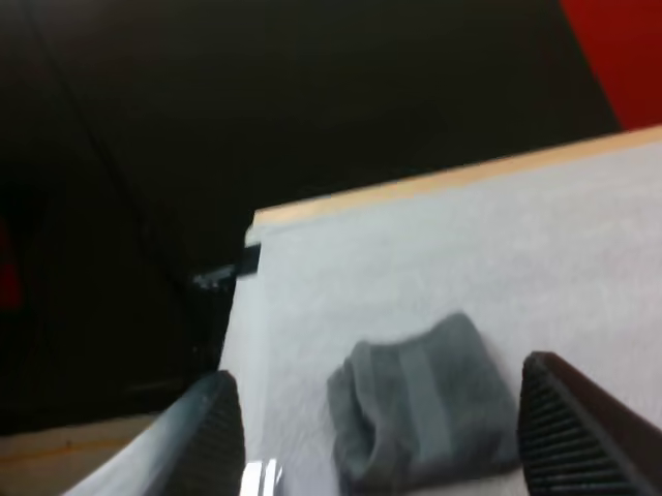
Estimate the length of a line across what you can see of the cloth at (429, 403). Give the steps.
Real size ~ 13.7 cm
Edges: (334, 424), (506, 387)
Size in pixels = sqrt((506 - 334)**2 + (424 - 387)**2) = 176 px
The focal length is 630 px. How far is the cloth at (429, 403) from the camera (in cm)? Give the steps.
Distance = focal length * real size / size in pixels = 630 * 13.7 / 176 = 49.0 cm
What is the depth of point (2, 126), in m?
1.099
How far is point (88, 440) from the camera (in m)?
1.395
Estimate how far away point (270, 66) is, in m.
1.005
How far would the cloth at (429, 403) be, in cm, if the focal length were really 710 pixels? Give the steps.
Distance = focal length * real size / size in pixels = 710 * 13.7 / 176 = 55.3 cm
